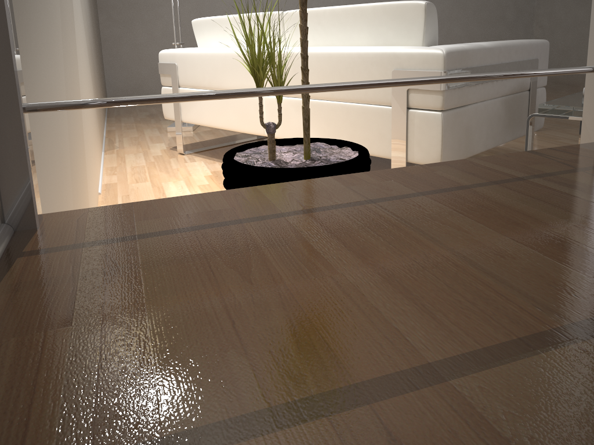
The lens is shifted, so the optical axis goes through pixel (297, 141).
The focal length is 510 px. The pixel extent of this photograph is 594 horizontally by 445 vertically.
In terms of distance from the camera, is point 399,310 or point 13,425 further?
point 399,310

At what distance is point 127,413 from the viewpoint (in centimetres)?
25

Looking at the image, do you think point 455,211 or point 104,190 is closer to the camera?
point 455,211

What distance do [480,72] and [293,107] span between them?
752 mm

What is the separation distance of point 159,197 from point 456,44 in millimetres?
1281

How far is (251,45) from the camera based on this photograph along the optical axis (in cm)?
120

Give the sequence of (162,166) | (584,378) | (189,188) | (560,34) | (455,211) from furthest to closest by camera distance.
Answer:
(560,34) > (162,166) > (189,188) > (455,211) > (584,378)

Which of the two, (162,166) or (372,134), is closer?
(372,134)

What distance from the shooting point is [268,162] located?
123 centimetres

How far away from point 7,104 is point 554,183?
58 centimetres

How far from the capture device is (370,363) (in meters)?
0.28

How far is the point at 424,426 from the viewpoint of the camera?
23 centimetres

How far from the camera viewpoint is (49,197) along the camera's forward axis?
80 cm

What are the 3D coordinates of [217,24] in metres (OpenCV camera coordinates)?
(-0.41, -0.60, 2.62)

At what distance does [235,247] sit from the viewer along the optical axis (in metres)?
0.44

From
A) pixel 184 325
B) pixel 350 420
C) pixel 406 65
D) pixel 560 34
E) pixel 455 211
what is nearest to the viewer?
pixel 350 420

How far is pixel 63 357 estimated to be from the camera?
0.29m

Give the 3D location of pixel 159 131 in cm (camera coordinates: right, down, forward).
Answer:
(-96, -7, 355)

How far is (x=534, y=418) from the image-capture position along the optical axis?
23cm

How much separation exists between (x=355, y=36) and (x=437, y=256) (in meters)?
1.69

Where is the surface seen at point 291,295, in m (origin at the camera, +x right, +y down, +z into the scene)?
(0.00, 0.11, 0.35)

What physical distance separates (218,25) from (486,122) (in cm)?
144

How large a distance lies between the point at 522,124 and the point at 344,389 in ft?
6.76
